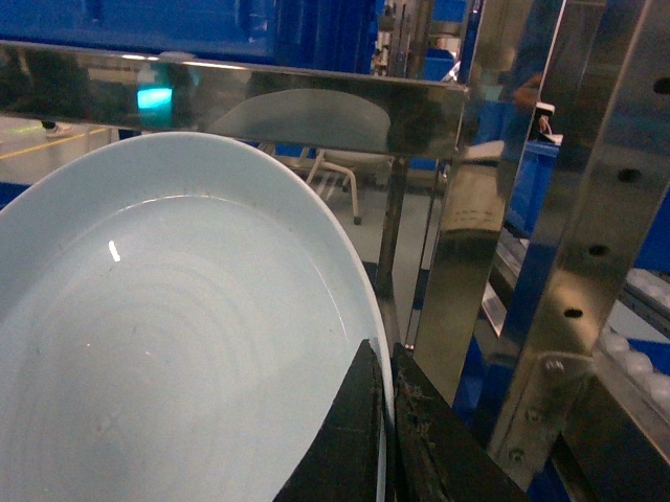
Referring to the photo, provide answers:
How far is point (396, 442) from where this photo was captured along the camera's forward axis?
3.22 inches

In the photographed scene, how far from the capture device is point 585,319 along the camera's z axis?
288 millimetres

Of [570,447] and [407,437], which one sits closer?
[407,437]

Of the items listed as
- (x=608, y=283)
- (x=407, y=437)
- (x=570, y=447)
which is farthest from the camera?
(x=570, y=447)

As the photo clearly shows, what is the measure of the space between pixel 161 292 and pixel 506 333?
0.915 feet

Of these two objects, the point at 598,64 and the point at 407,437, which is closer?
the point at 407,437

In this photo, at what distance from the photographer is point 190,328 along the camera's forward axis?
126mm

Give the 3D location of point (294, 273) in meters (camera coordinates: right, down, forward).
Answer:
(-0.013, 0.004, 0.119)

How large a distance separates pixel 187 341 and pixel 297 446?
0.155 ft

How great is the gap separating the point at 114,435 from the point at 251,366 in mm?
45

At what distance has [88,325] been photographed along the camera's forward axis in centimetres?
13.7

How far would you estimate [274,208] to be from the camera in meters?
0.12

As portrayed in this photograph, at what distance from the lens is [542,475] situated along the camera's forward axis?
1.215 feet

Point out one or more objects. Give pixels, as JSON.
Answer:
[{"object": "blue tray", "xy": [314, 31]}]

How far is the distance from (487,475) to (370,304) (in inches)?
1.56

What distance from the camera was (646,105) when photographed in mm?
223

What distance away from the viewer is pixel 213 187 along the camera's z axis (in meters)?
0.14

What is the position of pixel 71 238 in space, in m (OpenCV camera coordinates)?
(-0.094, -0.007, 0.148)
